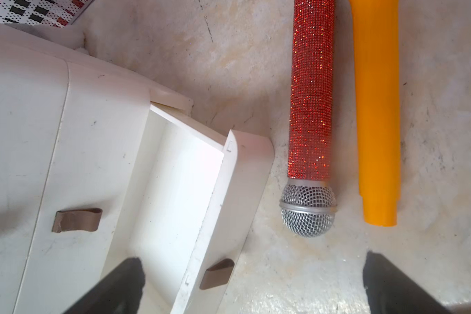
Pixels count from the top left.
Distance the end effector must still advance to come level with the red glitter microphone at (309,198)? 3.6 inches.
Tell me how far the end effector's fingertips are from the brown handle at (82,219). 7.8 inches.
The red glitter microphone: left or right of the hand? Right.
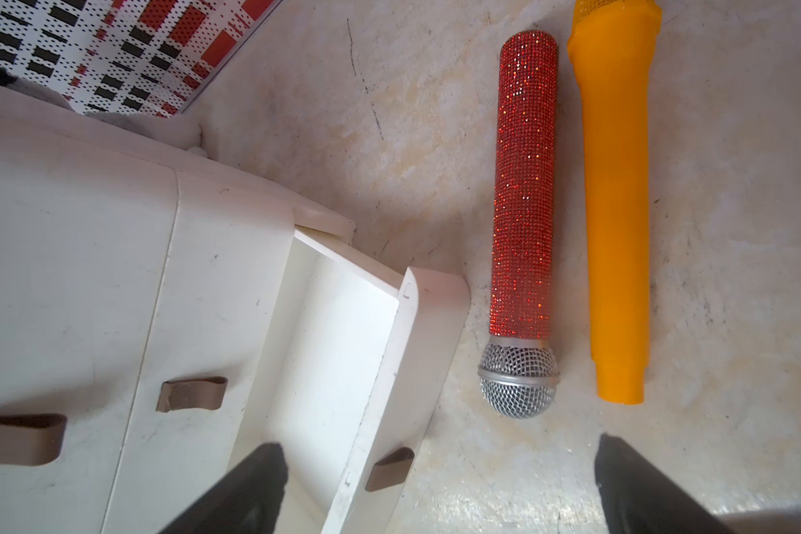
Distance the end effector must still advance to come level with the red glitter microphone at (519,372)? 3.5 inches.
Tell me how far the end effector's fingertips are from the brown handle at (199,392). 7.7 inches.
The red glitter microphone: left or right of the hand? Right.
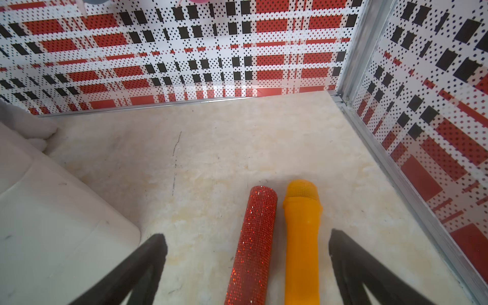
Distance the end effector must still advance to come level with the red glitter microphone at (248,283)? 1.4 inches.
